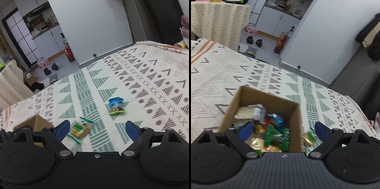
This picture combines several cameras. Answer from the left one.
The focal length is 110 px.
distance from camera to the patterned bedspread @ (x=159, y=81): 0.335 m
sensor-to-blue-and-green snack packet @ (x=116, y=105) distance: 0.314 m
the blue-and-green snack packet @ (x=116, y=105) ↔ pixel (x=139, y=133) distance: 0.224 m
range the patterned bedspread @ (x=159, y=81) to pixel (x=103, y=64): 0.304 m
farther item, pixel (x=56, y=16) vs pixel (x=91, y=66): pixel (x=56, y=16)
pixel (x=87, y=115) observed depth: 0.368 m
